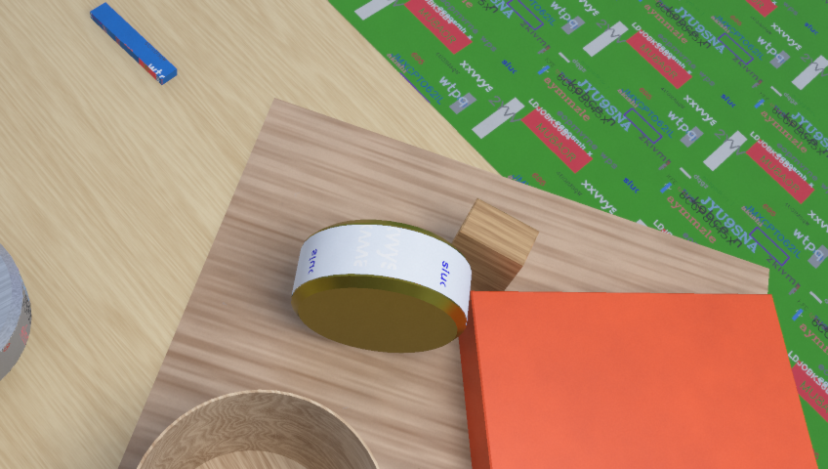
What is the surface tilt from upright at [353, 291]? 2°.
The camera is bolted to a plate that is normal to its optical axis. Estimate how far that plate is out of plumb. 61°.
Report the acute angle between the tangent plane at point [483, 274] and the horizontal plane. 90°.
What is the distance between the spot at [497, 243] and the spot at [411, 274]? 7.1 cm.
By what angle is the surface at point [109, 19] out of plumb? 90°.
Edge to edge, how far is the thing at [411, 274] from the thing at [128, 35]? 14.5 cm.
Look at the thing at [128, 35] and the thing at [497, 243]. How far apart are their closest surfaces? 18.5 cm.
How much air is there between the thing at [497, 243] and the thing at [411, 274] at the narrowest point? 1.6 cm.
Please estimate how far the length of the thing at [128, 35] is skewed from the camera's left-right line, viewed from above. 42°.
